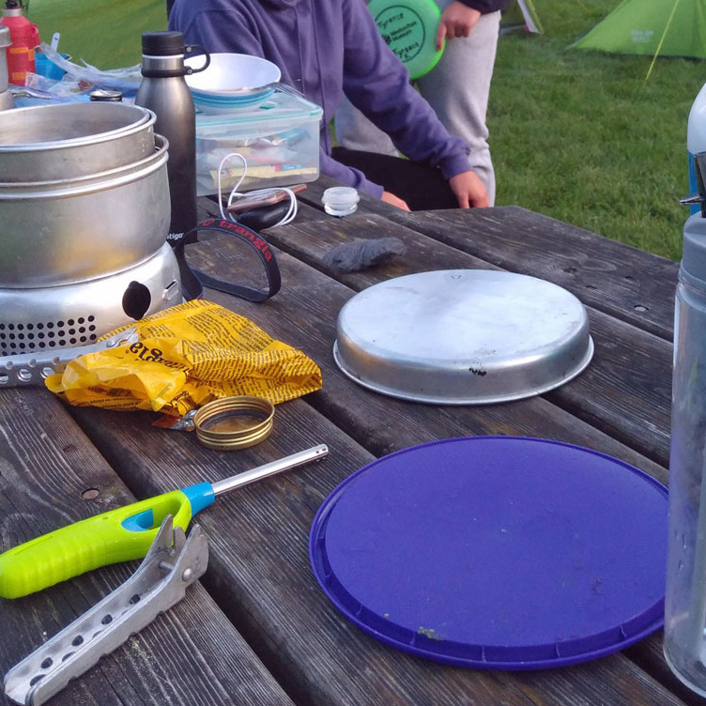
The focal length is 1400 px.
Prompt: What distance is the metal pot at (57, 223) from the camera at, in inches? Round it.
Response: I'd say 42 inches.

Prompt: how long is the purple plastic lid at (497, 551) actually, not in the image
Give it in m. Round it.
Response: It comes to about 0.21 meters.

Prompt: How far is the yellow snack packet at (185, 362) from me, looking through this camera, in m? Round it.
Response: I'd estimate 1.05 meters.

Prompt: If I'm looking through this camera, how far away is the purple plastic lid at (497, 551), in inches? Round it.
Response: Approximately 33 inches.

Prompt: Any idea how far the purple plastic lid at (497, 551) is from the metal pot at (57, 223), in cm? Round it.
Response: Around 44 centimeters.

